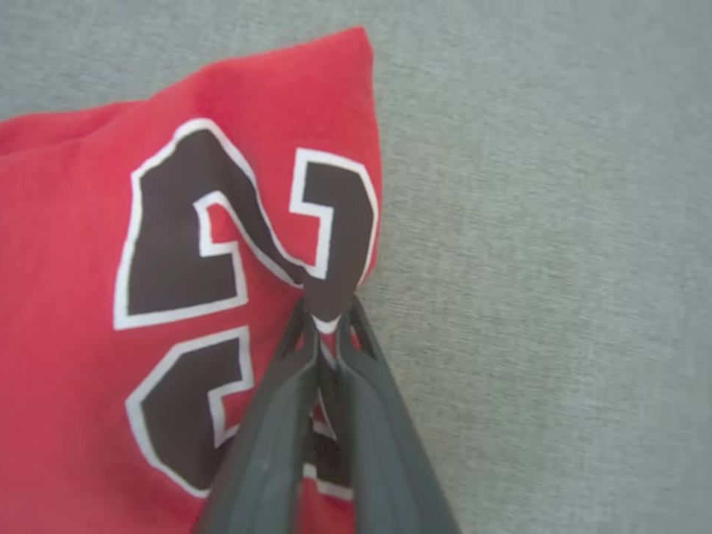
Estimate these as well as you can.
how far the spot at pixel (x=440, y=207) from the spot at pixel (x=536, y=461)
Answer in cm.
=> Estimated: 9.9 cm.
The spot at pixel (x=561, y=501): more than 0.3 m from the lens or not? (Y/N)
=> N
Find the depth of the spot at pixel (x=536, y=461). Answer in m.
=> Estimated at 0.127 m.
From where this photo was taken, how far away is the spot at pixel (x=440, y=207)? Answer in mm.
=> 140 mm from the camera.
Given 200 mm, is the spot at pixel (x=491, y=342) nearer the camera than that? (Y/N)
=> Y
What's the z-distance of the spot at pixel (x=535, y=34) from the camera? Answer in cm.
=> It's about 17.0 cm away.
